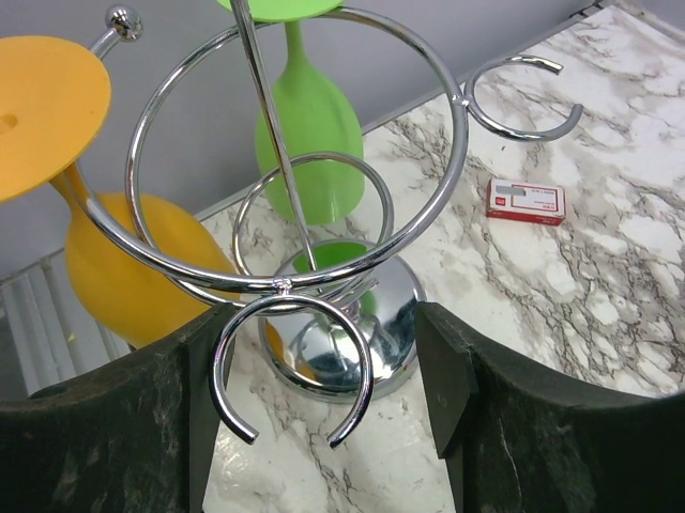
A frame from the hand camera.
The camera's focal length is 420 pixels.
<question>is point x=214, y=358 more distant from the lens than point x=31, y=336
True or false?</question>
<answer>false</answer>
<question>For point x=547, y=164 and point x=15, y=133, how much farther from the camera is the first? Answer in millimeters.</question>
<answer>306</answer>
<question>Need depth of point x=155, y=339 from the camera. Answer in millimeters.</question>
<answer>233</answer>
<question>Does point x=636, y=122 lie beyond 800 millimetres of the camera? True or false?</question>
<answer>false</answer>
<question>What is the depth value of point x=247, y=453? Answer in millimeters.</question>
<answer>325</answer>
